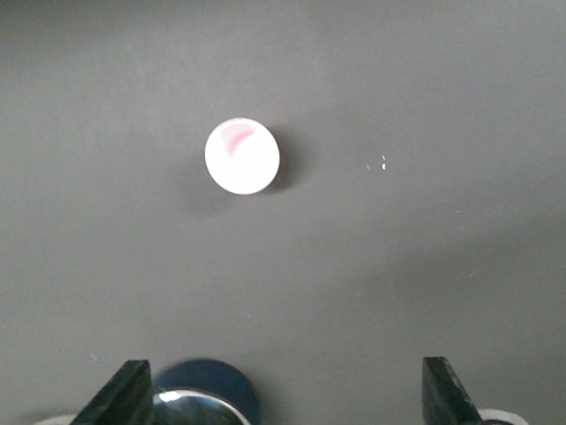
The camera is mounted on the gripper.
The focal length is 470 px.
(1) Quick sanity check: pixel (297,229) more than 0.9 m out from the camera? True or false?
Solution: false
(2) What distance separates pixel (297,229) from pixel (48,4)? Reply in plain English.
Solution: Looks like 0.385 m.
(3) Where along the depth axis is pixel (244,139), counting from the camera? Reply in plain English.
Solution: Looks like 0.508 m.
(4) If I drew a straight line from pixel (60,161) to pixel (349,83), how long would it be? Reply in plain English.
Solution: I get 0.358 m.
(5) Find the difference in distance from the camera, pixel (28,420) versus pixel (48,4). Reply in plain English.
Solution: By about 0.097 m.
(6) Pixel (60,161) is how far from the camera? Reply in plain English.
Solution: Somewhere near 0.576 m.
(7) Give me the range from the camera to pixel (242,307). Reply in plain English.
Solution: 0.602 m or so.
